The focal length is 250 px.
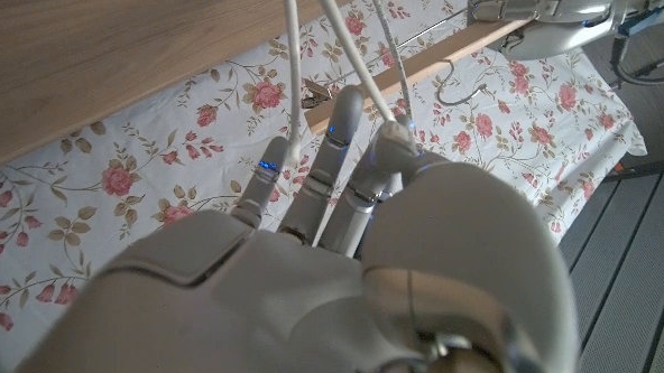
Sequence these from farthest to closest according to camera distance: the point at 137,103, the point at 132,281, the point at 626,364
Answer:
the point at 626,364, the point at 137,103, the point at 132,281

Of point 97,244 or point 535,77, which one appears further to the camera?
point 535,77

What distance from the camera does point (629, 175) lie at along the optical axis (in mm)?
1696

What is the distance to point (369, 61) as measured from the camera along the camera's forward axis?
0.632 metres

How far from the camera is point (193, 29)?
0.411m

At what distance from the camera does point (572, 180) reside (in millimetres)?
745

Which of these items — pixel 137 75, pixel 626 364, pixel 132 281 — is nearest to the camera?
pixel 132 281

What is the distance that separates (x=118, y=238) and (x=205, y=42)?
34.7cm

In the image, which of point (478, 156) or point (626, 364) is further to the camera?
point (626, 364)

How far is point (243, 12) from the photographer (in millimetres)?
450

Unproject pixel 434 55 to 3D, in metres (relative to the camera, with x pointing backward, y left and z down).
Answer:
(-0.285, -0.118, -0.139)

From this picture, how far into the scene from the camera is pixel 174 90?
502 mm

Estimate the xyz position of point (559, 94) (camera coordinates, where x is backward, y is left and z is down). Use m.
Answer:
(-0.796, -0.745, -0.278)

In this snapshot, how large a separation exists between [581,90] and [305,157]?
98.6 centimetres

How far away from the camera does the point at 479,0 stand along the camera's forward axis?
0.288 metres

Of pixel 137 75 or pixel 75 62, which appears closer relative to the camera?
pixel 75 62

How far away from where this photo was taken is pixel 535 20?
268 millimetres

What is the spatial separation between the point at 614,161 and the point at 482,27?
3.084 ft

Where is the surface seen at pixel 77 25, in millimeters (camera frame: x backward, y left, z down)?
(-306, 295, -173)

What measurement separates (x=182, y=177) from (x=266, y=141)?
0.169 m

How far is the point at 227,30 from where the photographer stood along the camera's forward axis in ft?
1.499

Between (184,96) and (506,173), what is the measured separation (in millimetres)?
803

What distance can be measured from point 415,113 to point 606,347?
1.316 meters
